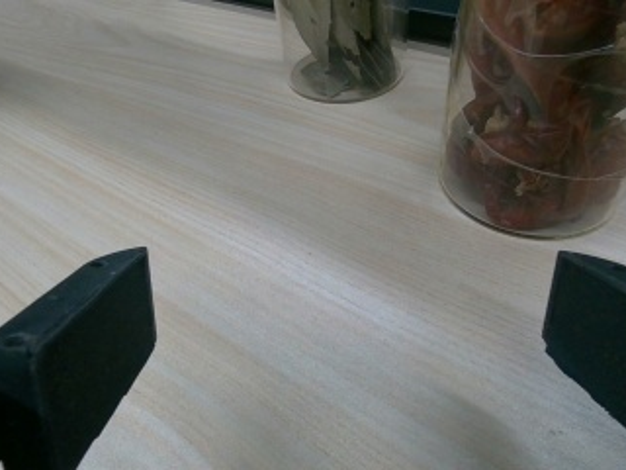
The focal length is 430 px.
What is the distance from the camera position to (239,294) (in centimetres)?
14.6

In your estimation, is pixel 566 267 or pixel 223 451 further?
pixel 223 451

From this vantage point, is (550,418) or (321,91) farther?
(321,91)

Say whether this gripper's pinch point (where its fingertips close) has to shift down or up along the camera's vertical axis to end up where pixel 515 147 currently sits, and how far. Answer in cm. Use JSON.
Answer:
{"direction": "up", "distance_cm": 3.3}

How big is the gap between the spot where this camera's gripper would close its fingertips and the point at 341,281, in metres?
0.03

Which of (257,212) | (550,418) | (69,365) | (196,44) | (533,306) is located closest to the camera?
(69,365)

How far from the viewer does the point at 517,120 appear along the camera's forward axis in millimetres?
123

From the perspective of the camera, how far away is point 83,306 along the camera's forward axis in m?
0.07

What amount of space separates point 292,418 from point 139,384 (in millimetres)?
48

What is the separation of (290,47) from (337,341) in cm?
14.9

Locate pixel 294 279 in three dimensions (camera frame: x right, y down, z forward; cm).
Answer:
(-0.6, 1.5, 14.8)

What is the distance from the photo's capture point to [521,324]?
0.13 meters

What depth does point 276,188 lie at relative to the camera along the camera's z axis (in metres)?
0.18

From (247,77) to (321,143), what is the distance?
8.0 cm

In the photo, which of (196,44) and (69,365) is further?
(196,44)

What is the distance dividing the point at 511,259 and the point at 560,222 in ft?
0.07

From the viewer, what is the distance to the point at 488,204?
0.483 ft

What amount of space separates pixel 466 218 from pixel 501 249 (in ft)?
0.06

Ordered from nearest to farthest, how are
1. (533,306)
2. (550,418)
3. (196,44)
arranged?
(550,418)
(533,306)
(196,44)

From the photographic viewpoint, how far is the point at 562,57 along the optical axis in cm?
10.6

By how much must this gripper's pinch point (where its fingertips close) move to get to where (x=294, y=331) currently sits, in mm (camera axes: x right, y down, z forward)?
(-14, 24, 22)

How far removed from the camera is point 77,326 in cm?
6.3

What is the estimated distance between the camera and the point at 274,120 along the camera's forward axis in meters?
0.21

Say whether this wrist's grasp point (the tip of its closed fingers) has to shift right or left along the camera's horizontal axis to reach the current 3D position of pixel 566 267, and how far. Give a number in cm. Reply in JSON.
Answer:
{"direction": "right", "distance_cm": 4.2}

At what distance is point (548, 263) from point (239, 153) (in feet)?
0.44

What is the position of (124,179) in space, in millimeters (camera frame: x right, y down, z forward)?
(-87, -26, 194)

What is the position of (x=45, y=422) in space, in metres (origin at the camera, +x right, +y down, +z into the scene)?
(-0.036, 0.025, 0.057)
